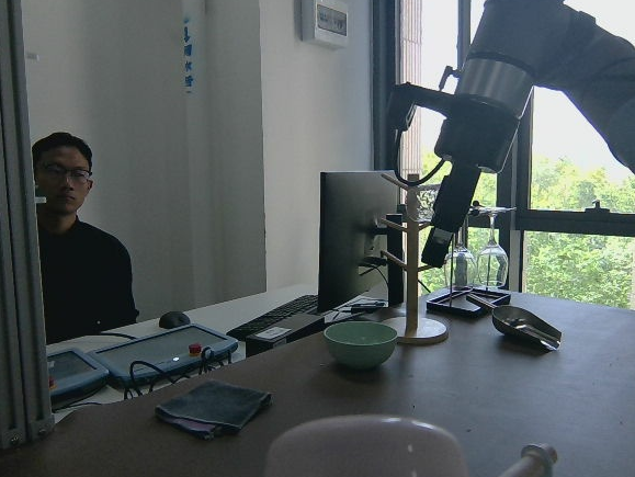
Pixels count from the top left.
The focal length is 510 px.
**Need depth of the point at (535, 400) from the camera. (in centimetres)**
76.3 cm

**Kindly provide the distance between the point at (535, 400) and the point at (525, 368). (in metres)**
0.133 m

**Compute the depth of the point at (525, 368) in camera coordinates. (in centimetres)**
88.9 cm

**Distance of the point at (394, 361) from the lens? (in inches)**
36.9 in

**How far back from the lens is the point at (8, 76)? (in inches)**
24.4 in

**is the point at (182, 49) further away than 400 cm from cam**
No

